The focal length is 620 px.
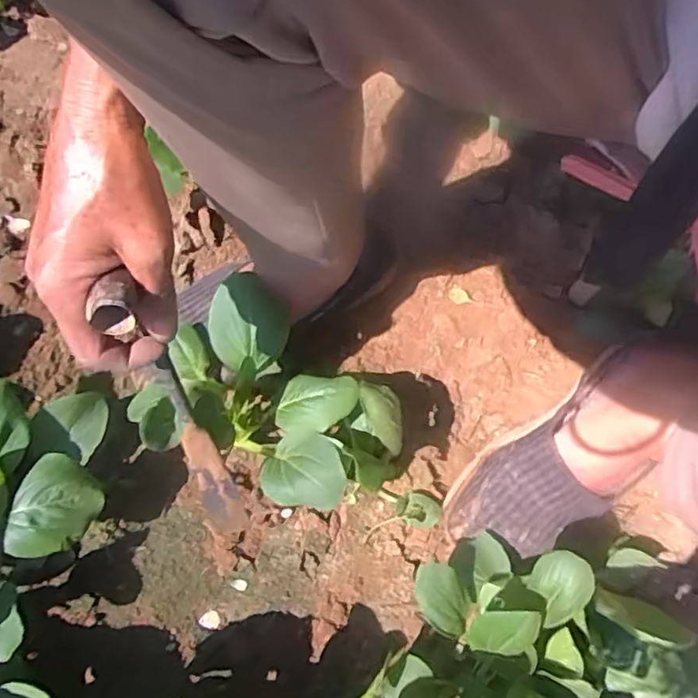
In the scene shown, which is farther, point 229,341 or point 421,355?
point 421,355

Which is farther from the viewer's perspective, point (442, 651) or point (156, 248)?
point (442, 651)

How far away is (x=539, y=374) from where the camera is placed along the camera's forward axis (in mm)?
553

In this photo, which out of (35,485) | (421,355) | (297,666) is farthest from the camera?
(421,355)

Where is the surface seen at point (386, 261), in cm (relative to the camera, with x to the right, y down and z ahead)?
(3.5, -8.0, 58.1)

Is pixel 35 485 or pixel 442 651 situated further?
pixel 442 651

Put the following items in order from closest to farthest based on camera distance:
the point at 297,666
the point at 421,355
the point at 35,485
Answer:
the point at 35,485, the point at 297,666, the point at 421,355

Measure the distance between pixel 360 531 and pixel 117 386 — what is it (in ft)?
0.779

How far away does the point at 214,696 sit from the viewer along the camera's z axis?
454 millimetres

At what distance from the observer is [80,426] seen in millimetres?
473

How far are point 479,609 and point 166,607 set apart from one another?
236mm

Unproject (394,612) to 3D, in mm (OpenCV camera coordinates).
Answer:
(36, 205, 481)

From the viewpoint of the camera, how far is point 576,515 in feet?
1.555

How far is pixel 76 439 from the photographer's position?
469 mm

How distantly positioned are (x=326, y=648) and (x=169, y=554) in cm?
14.1

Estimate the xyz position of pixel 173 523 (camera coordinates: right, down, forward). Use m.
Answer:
(-0.141, 0.141, 0.494)

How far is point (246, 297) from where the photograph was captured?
0.458m

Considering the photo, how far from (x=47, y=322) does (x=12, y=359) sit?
1.73 inches

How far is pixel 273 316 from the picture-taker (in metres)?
0.465

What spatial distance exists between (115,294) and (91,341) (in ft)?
0.105

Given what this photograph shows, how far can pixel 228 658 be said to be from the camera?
457 millimetres

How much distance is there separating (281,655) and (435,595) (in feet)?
0.458

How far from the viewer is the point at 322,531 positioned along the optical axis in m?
0.495
